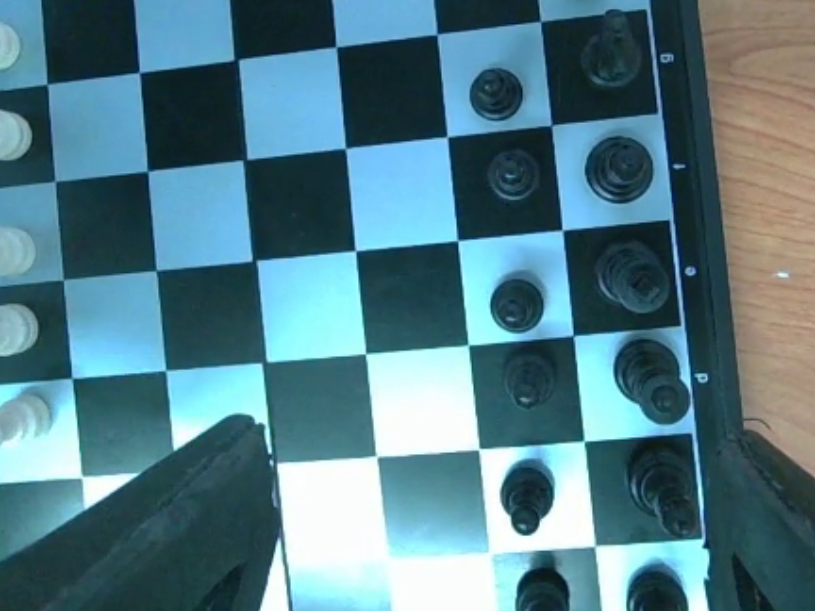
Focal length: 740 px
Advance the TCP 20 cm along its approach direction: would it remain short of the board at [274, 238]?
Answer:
no
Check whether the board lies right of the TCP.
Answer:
no
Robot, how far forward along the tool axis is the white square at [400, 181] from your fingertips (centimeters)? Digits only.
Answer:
13.4
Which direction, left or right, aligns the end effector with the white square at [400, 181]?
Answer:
left
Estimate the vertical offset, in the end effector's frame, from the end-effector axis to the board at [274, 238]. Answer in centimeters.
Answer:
3.7 down
